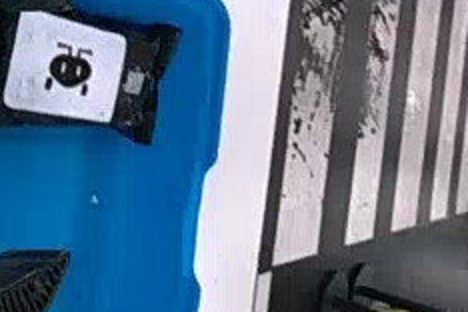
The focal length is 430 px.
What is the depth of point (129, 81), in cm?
28.4
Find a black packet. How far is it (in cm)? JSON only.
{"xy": [151, 41], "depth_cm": 29.9}
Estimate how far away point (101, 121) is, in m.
0.271
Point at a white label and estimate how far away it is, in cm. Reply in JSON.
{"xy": [69, 57], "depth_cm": 25.0}
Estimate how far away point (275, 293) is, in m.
1.946
